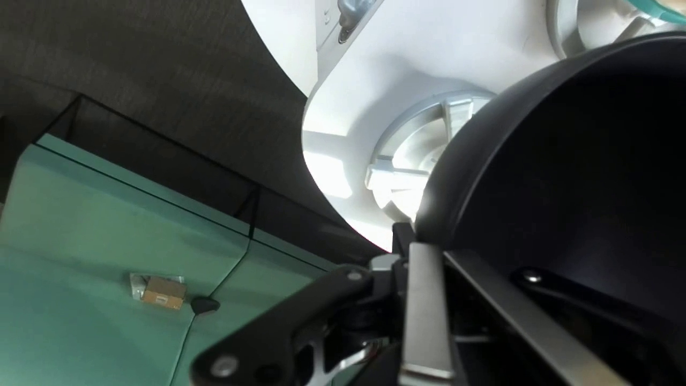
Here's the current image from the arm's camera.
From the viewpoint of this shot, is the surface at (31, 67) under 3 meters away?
yes

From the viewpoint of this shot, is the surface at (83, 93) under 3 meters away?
yes

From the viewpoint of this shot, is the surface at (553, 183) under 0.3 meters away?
yes

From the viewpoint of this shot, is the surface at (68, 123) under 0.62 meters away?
no

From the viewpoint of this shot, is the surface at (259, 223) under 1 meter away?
no

